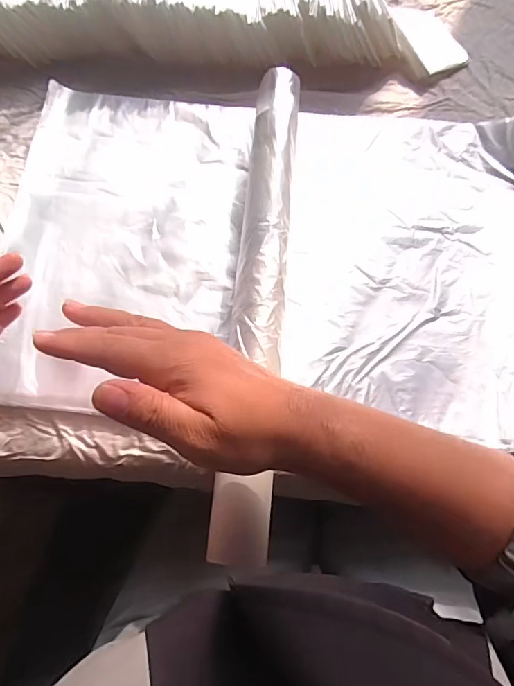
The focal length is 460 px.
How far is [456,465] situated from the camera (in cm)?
22.2

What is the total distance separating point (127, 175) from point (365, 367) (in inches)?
10.85

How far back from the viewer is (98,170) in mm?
422

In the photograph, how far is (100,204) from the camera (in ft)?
1.332

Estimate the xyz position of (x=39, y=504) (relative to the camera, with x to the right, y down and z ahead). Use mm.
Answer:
(-370, 275, 775)

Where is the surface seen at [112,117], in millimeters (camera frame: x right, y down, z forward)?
(-140, -219, 441)

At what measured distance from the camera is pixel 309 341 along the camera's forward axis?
0.369 meters

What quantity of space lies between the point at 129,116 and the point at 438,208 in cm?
30.7

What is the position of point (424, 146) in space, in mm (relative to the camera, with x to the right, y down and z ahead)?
(161, -188, 436)

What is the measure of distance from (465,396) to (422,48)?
1.227 feet

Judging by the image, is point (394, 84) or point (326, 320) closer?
point (326, 320)

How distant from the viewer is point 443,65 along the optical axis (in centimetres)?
47.8

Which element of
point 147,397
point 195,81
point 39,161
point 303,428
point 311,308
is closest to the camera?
point 147,397

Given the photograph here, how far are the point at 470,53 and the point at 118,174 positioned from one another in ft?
1.311

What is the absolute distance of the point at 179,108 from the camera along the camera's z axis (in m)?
0.447

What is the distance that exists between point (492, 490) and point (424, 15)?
53.1 cm

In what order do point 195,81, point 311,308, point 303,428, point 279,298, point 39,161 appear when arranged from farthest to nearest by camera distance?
point 195,81 > point 39,161 > point 311,308 > point 279,298 > point 303,428

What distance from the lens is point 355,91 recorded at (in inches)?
18.54

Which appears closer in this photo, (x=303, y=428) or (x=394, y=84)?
(x=303, y=428)

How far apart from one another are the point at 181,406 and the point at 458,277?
29.2cm

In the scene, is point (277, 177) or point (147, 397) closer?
point (147, 397)

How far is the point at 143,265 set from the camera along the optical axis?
0.386 metres

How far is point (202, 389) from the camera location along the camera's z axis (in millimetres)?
212
